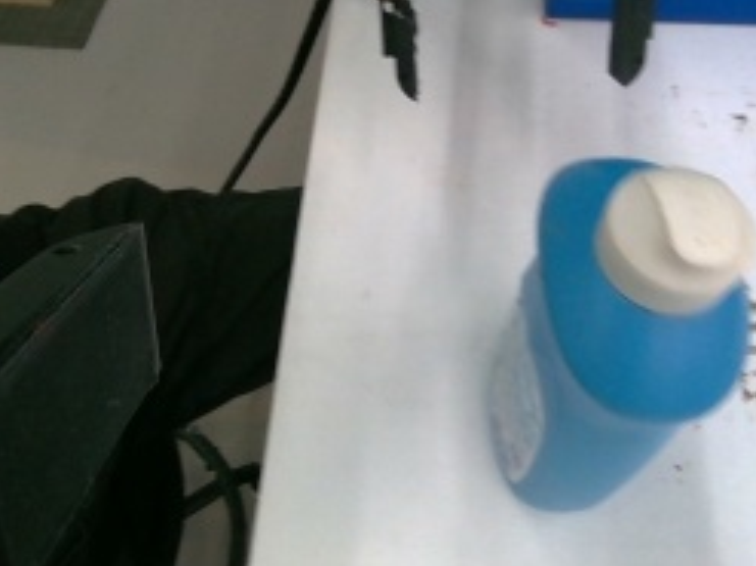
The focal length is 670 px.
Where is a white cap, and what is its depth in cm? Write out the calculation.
Location: (677, 234)
Endpoints: (619, 185), (728, 293)
Span in the image = sqrt((728 - 619)**2 + (293 - 185)**2) = 153 px
Physical span ~ 3.3 cm
Depth = focal length * physical span / span in the image = 670 * 3.3 / 153 = 14.5 cm
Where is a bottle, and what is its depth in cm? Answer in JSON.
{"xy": [622, 347], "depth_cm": 15.8}
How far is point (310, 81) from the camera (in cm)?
127.0
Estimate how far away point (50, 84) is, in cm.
130.7
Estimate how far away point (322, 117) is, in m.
0.41
